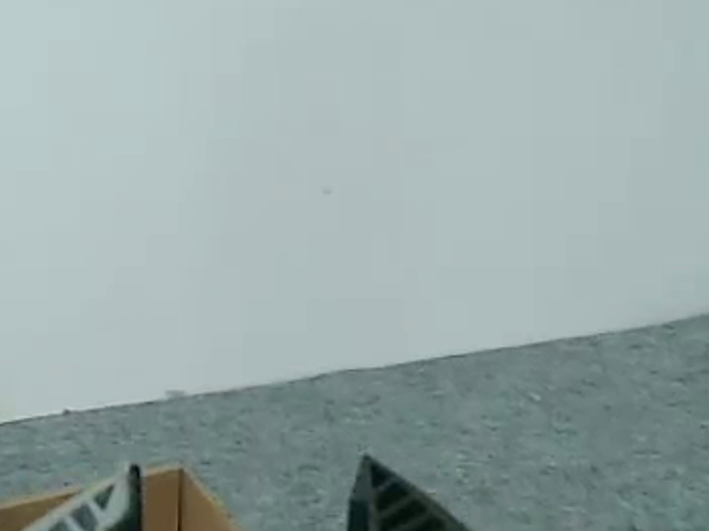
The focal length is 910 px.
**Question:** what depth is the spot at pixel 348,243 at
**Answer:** approximately 60.0cm

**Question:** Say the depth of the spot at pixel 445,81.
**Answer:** approximately 59.1cm

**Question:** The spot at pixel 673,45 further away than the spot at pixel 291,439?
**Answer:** yes

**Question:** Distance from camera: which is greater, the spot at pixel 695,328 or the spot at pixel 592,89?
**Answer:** the spot at pixel 695,328

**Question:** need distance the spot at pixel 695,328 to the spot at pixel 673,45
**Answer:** approximately 23.8cm

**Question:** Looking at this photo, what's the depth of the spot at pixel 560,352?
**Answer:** approximately 71.2cm

